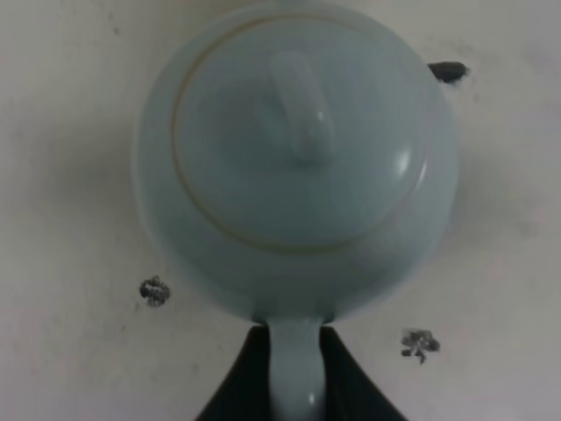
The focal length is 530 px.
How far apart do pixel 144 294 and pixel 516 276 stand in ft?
0.438

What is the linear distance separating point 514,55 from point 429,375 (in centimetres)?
11.5

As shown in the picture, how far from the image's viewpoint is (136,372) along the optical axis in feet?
0.655

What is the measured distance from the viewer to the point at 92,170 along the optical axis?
20.4 cm

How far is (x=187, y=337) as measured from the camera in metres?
0.197

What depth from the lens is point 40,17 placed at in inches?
8.28

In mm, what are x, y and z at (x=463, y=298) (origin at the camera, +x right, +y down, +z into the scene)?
(64, 32, 189)

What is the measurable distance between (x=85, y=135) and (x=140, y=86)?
1.12 inches

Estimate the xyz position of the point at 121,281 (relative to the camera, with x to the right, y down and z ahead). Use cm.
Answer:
(-6.0, 2.8, 20.1)

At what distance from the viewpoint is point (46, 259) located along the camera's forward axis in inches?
8.07

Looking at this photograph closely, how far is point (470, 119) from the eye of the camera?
18.9cm

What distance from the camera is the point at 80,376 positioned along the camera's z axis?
0.202 meters

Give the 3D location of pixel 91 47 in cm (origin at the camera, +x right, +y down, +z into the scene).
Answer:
(-7.3, -6.2, 20.6)

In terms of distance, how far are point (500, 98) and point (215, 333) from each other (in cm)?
13.1

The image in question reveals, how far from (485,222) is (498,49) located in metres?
0.060

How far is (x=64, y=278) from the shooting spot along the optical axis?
8.03 inches

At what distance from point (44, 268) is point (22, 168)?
0.130ft

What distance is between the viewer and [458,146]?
189mm
